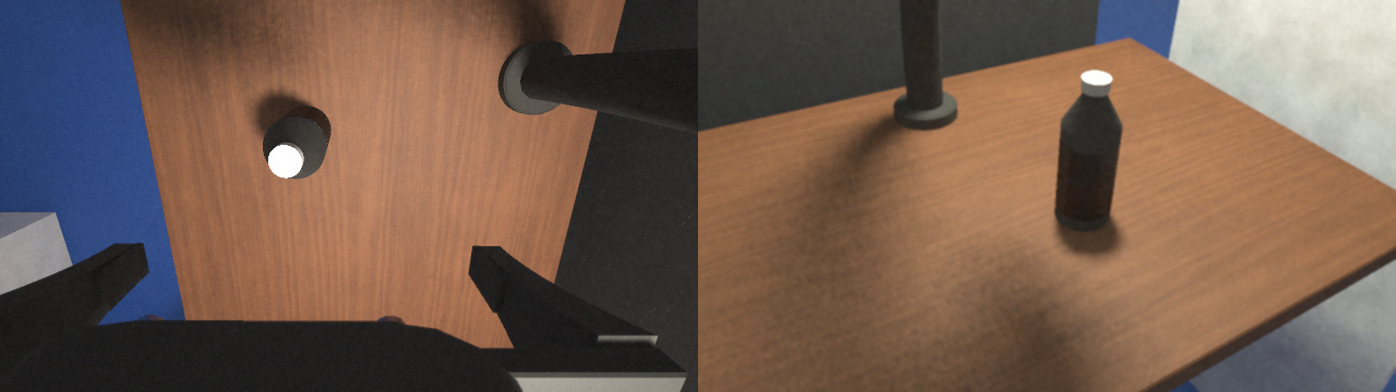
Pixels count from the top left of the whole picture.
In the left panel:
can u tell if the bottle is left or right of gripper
left
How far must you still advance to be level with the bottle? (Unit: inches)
9.1 inches
